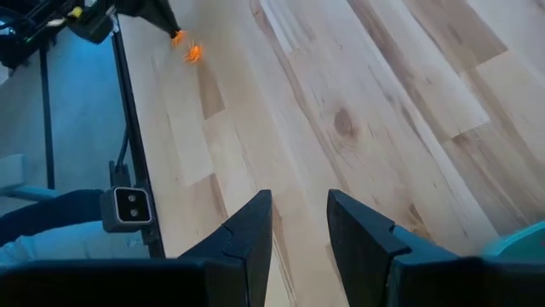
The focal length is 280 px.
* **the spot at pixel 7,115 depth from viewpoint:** 2134 mm.
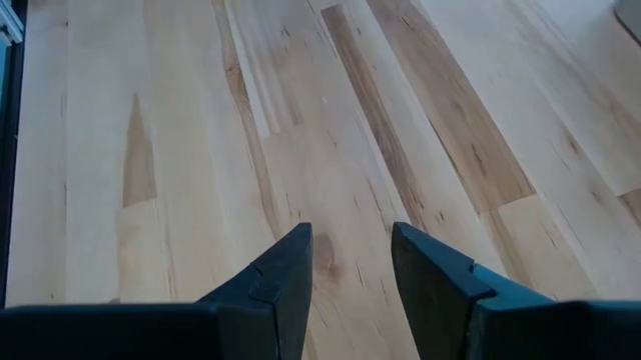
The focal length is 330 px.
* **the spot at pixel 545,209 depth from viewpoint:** 217 mm.
